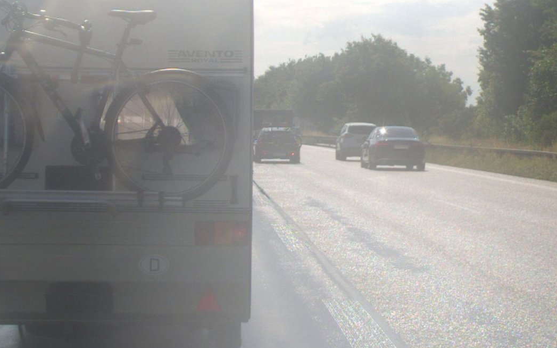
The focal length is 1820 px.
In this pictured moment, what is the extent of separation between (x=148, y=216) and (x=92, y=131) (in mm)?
579

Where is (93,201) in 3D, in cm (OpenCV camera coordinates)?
(-97, 15, 959)

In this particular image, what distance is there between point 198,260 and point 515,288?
24.7 ft

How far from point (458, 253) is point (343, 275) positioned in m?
3.51

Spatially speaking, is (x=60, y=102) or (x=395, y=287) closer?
(x=60, y=102)

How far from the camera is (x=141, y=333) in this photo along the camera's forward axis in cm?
1053

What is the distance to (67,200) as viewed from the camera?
9583 millimetres

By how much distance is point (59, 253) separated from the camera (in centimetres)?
996

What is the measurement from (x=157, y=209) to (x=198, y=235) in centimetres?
43

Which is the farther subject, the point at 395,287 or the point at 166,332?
the point at 395,287

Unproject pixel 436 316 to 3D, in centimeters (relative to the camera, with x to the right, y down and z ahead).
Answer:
(125, 112, 1453)

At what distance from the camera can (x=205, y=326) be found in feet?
33.4

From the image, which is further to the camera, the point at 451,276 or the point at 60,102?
the point at 451,276

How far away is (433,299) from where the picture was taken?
15878 millimetres

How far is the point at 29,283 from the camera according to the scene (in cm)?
1000

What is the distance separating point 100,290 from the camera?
1009 centimetres

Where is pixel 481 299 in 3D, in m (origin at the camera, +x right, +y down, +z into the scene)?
(1.77, 1.09, 15.92)

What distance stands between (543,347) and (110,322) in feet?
11.9

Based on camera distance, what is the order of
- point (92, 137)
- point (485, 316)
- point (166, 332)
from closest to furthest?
point (92, 137) → point (166, 332) → point (485, 316)

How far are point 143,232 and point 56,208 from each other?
2.05 feet

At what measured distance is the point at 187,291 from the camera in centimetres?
1006

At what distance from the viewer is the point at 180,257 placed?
32.8 feet

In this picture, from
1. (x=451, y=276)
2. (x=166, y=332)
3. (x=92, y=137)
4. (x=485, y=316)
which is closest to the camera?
(x=92, y=137)
